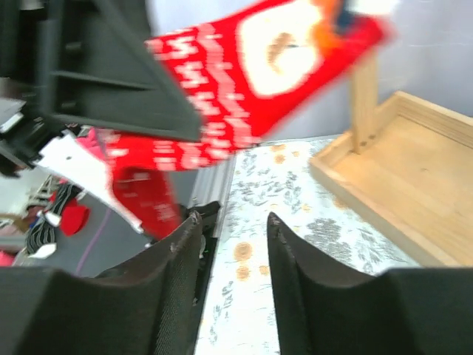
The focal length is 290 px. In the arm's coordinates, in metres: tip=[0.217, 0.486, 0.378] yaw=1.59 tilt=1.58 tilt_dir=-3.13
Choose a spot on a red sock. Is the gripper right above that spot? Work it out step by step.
Red sock: at (244, 86)
Where the gripper would land: (318, 349)
Offset right in the image: about 0.021 m, after correcting for the viewing angle (in raw pixels, the point is left of the landing spot)
Offset up in the image: about 0.040 m
Image right, in the arm's axes = (cos(yaw), sin(yaw)) = (cos(1.59), sin(1.59)) = (-0.019, 1.000)
Image up, in the arm's axes = (-sin(yaw), cos(yaw)) = (-1.000, -0.019)
Move = offset right * image right + offset up * image up = 0.021 * (-0.019, 1.000) + 0.040 * (-1.000, -0.019) = (-0.040, 0.020) m
Target = tip + move = (0.217, 0.486) + (-0.040, 0.020) = (0.177, 0.506) m
Distance to move = sqrt((-0.040)^2 + 0.020^2) = 0.045 m
Lined up (within 0.02 m)? 0.045 >= 0.02, so no
